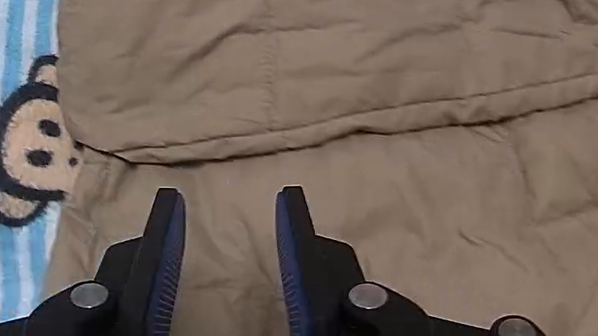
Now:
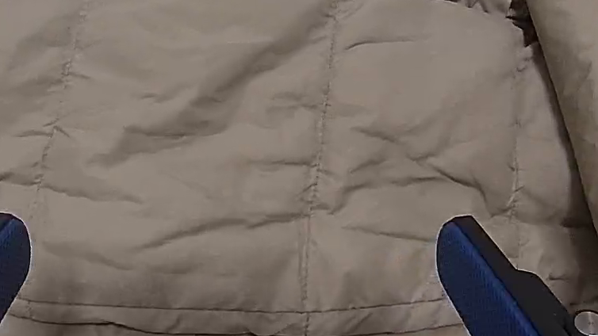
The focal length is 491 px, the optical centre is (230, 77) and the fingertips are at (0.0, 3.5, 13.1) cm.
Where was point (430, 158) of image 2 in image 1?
out of view
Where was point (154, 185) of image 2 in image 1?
[361, 10]
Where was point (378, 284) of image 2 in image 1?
[524, 69]
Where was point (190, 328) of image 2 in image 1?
[413, 123]
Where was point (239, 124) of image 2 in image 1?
out of view
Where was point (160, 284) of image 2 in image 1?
[388, 82]
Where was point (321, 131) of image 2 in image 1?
out of view
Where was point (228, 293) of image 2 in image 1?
[433, 85]
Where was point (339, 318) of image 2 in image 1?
[508, 97]
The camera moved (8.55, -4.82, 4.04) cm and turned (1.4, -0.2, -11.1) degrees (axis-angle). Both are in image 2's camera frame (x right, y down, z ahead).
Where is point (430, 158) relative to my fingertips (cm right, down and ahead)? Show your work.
Same point in image 1: out of view, so can't triangulate
Estimated depth ≈ 18.5 cm
Right of the camera ≈ 8.1 cm
Down from the camera ≈ 3.3 cm
Offset = (right, down, depth) − fingertips = (8.1, 3.3, 18.5) − (0.0, 3.5, 13.1) = (8.1, -0.2, 5.4) cm
Is that point where the fingertips would close? no
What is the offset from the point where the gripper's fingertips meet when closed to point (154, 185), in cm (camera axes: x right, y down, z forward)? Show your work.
Same point in image 1: (361, 10)
Lens distortion: small
Corrected for the turn = (361, 10) rotated by (-1.4, 0.2, 11.1) degrees = (372, 49)
Shift in x = 372 − 154 = 218 px
Pixels from centre = 372 − 230 = 142 px
Depth = (focal length × move right − pixels from centre × move ahead) / shift = (491 × 8.55 − 142 × 4.04) / 218 = (4198.05 − 573.68) / 218 = 3624.37 / 218 = 16.6 cm
Right of the camera ≈ -2.7 cm
Down from the camera ≈ 3.8 cm
Offset = (right, down, depth) − fingertips = (-2.7, 3.8, 16.6) − (0.0, 3.5, 13.1) = (-2.7, 0.3, 3.5) cm
Is that point where the fingertips would close? no
